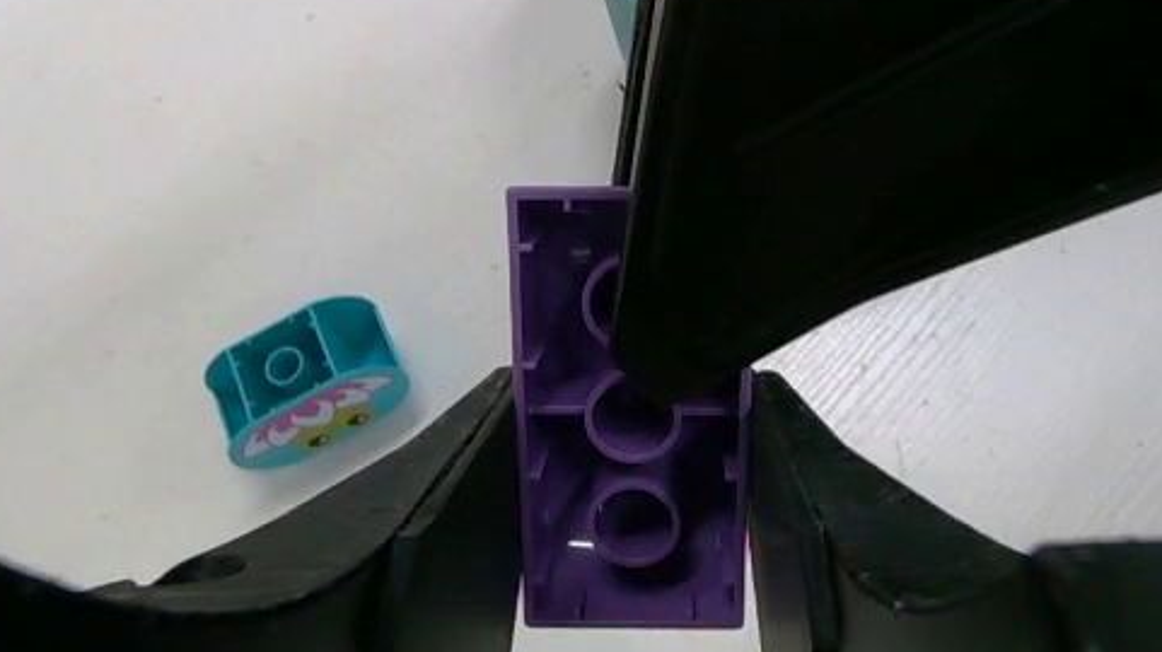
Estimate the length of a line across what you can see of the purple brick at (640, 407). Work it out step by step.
Real span: about 3.2 cm
Edge pixels: (518, 412), (748, 403)
Span in the image = sqrt((748 - 518)^2 + (412 - 403)^2) = 230 px
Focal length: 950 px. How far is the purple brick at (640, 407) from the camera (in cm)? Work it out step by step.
Depth = focal length * real span / span in the image = 950 * 3.2 / 230 = 13.2 cm
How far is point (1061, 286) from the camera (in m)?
0.331
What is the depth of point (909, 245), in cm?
10.6
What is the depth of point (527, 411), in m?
0.129
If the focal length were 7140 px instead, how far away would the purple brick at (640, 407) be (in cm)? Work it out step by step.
Depth = focal length * real span / span in the image = 7140 * 3.2 / 230 = 99.3 cm
